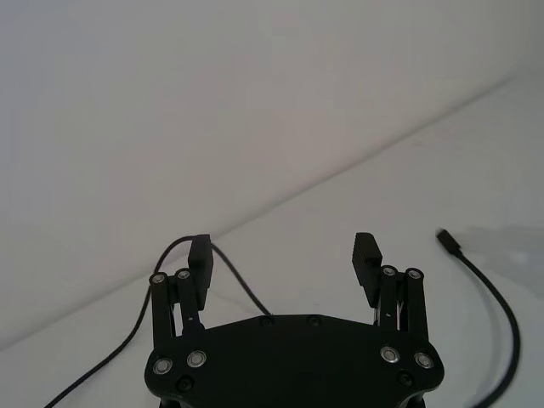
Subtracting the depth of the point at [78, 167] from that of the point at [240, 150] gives 0.108m.
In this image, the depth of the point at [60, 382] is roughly 0.331m.
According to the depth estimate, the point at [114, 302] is 0.414m from the camera.
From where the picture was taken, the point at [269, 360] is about 0.102m away.
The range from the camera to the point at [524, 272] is 0.311m.
